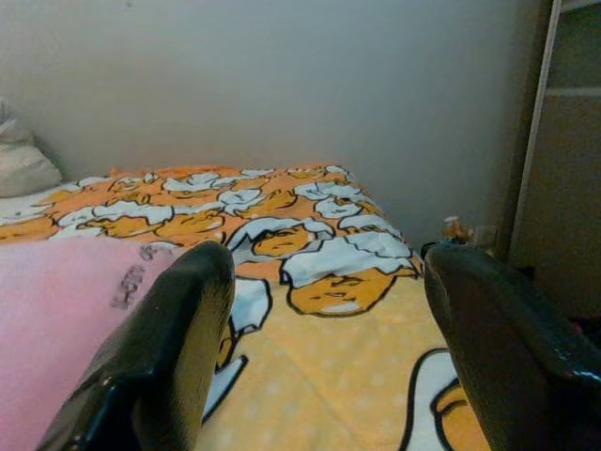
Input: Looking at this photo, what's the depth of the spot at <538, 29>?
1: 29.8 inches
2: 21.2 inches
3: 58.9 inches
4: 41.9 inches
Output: 4
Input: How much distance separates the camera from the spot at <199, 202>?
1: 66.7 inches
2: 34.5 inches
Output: 2
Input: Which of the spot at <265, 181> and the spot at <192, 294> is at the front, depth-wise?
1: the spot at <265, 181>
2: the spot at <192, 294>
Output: 2
